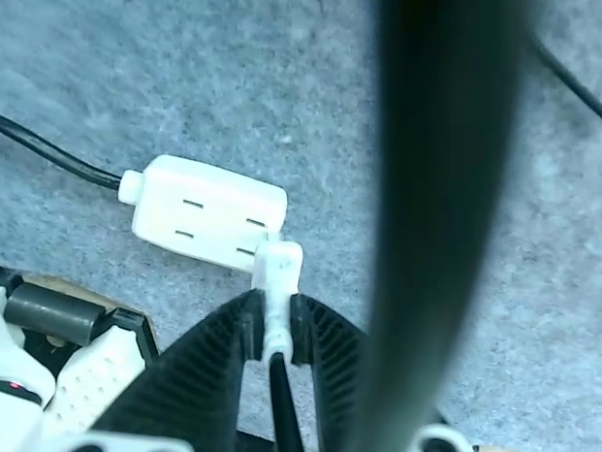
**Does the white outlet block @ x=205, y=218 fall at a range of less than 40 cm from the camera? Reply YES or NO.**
YES

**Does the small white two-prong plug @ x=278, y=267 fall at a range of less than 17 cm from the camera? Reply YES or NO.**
YES

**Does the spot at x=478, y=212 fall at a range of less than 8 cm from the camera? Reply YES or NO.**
NO

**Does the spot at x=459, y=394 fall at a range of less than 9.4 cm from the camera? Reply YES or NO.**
NO

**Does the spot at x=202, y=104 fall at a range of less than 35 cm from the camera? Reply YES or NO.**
YES

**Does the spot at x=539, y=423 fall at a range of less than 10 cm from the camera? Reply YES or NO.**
NO

